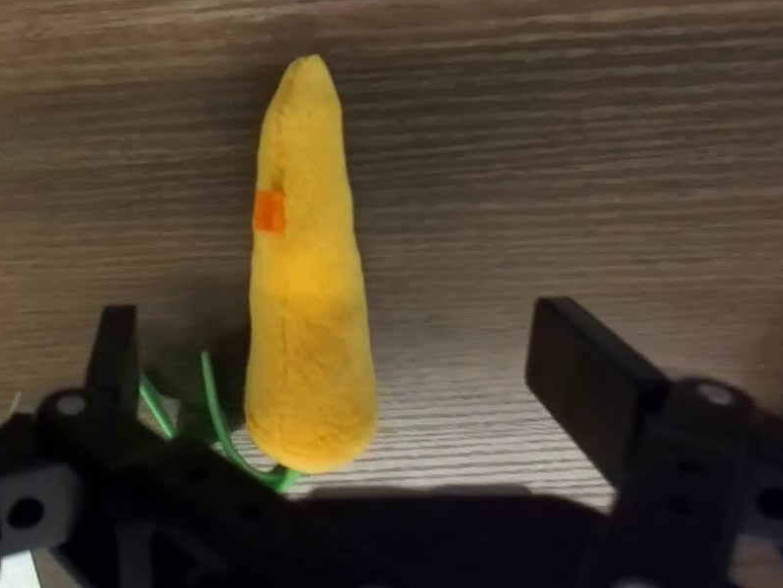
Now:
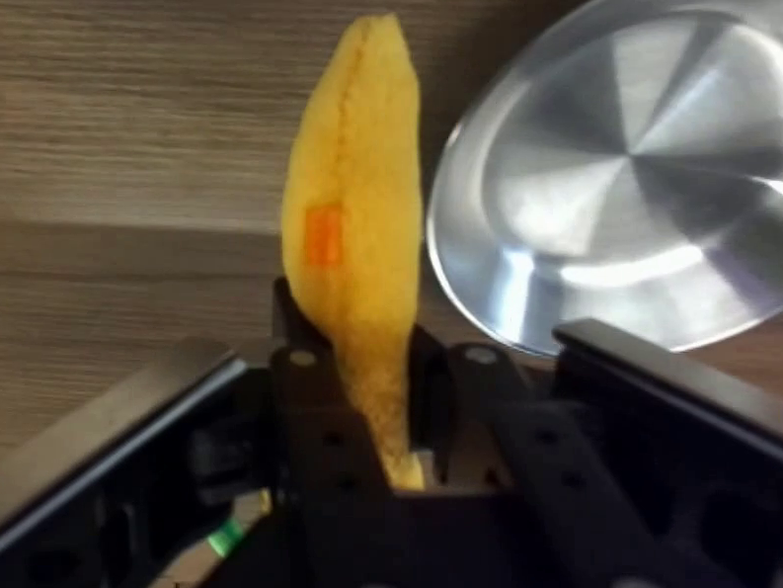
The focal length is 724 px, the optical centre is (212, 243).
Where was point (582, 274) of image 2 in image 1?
out of view
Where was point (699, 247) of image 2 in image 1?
out of view
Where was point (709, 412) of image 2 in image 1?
on the gripper
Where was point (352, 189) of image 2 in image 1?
moved
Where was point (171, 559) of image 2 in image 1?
on the gripper
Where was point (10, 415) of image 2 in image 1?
out of view
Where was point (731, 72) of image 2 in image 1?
out of view
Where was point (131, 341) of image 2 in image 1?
out of view
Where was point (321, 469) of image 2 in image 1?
on the gripper
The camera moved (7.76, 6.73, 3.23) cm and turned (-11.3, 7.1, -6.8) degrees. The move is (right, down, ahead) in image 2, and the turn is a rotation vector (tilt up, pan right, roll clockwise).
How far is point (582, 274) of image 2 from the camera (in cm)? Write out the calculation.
In image 1: out of view, so can't triangulate
Depth ≈ 25.4 cm
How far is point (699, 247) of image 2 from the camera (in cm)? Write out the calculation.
In image 1: out of view, so can't triangulate
Depth ≈ 24.6 cm
